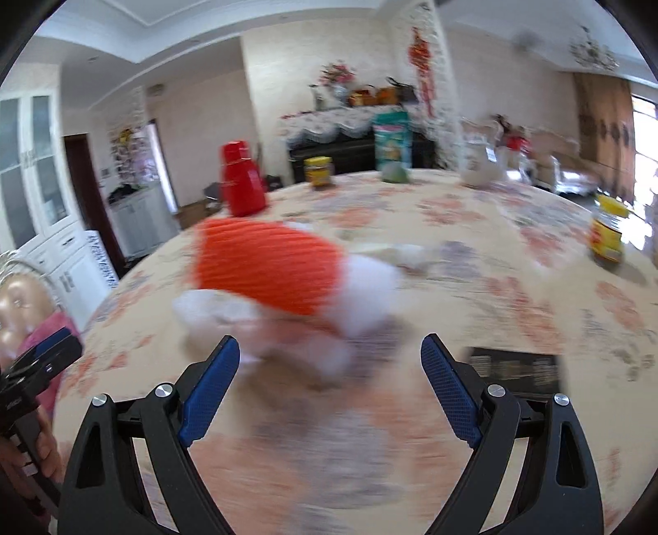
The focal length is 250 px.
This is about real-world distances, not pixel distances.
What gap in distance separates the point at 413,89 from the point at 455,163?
975 millimetres

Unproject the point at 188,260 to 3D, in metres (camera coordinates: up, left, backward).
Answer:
(0.027, 0.324, -0.512)

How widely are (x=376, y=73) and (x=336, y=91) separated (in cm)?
61.0

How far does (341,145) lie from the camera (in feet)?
7.476

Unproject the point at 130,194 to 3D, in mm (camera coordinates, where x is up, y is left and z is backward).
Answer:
(1021, 2634, -2431)

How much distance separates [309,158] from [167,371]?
2.299m

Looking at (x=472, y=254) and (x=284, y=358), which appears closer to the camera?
(x=284, y=358)

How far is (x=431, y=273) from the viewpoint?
32.1 centimetres

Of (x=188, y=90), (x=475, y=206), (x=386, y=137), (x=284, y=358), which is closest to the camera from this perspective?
(x=284, y=358)

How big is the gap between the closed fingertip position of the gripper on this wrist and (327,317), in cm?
9.8

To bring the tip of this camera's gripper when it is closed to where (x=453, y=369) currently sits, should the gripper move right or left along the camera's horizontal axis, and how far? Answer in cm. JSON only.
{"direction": "right", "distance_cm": 4.5}

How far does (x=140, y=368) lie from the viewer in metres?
0.235

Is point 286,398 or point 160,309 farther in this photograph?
point 160,309

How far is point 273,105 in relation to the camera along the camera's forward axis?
2.288 meters

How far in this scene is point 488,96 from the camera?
2.450 m

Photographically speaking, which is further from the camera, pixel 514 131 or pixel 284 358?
pixel 514 131

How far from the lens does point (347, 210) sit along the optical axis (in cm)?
59.7

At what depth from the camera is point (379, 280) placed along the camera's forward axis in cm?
22.8

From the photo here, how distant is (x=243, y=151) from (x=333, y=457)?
767 mm

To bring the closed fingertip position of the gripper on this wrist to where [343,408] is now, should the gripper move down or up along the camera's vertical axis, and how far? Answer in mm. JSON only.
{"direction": "down", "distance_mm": 71}

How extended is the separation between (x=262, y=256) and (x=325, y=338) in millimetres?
93

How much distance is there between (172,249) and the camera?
0.612 m

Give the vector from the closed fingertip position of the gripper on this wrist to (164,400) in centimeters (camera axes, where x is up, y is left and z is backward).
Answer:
(-0.5, 5.6, 6.7)

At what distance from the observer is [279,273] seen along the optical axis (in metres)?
0.185

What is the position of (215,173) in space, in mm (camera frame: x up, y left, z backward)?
(1606, 1904, -3626)

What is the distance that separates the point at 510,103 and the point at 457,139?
6.785 ft

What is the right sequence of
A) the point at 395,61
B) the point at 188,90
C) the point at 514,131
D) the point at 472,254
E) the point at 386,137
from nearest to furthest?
the point at 472,254, the point at 386,137, the point at 395,61, the point at 514,131, the point at 188,90
